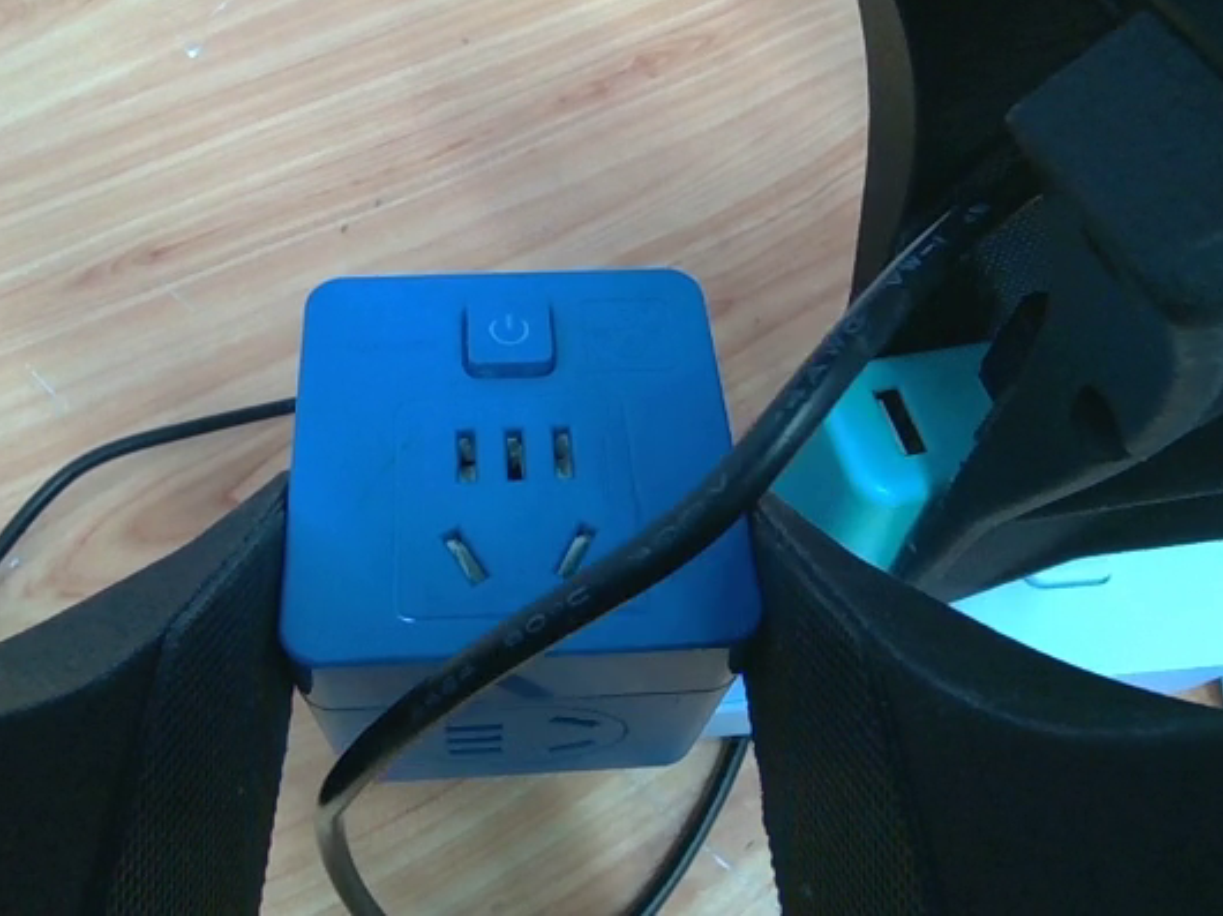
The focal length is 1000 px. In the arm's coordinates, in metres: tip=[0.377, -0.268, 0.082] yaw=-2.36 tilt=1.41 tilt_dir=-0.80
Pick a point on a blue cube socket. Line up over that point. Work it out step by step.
Blue cube socket: at (513, 409)
Where the gripper would land: (529, 496)
Offset right in the image ≈ -0.004 m
Offset up in the image ≈ 0.004 m
Image right, in the arm's axes = (cos(yaw), sin(yaw)) = (cos(-2.36), sin(-2.36)) = (-0.710, -0.704)
Image up, in the arm's axes = (-sin(yaw), cos(yaw)) = (0.704, -0.710)
Move = offset right · image right + offset up · image up = -0.004 · (-0.710, -0.704) + 0.004 · (0.704, -0.710) = (0.006, 0.000) m
Goal = tip + move = (0.377, -0.268) + (0.006, 0.000) = (0.383, -0.268) m
Length of the move = √(0.006² + 0.000²) = 0.006 m
Already lined up (within 0.02 m)? 0.006 < 0.02, so yes
